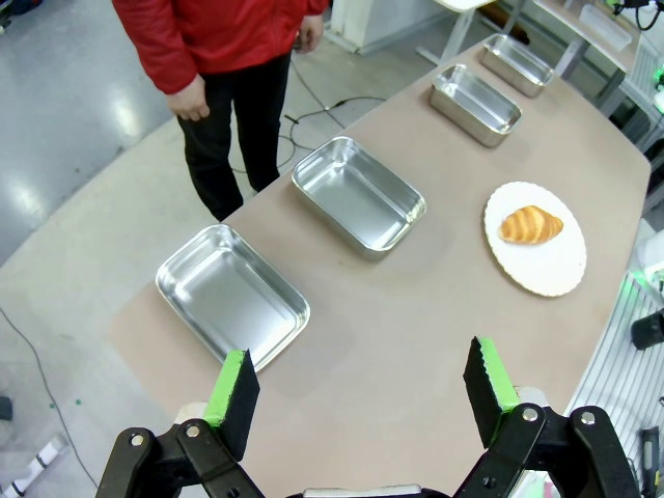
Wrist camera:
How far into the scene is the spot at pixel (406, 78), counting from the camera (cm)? 205.0
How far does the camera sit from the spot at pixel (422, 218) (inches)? 23.5
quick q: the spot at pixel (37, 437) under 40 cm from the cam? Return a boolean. false
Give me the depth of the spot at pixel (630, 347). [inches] 27.4
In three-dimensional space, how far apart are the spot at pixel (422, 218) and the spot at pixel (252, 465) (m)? 0.446
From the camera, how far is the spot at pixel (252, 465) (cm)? 41.7
